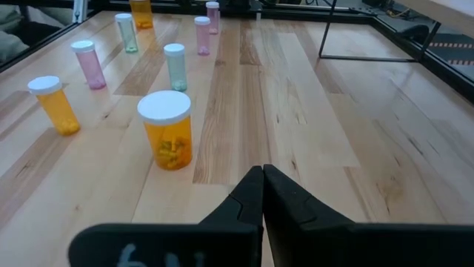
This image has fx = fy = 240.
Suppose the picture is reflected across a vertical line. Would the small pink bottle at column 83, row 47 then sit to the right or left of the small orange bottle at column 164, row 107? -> right
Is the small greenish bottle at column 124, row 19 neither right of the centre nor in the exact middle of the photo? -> yes
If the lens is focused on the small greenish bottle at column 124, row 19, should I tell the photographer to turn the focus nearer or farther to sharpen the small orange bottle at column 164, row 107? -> nearer
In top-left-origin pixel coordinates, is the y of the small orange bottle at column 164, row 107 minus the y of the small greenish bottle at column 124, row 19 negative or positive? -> positive
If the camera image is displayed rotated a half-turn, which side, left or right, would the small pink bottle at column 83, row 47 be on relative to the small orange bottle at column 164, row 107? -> right
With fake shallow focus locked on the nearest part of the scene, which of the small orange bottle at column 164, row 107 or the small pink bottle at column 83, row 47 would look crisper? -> the small orange bottle
